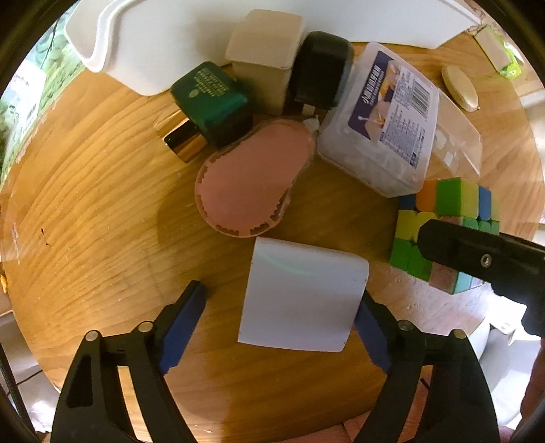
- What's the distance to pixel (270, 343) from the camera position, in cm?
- About 9.0 cm
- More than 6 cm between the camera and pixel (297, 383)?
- Yes
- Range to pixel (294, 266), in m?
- About 0.087 m
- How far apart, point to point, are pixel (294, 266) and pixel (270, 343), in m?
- About 0.040 m
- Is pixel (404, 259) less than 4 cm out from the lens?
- No
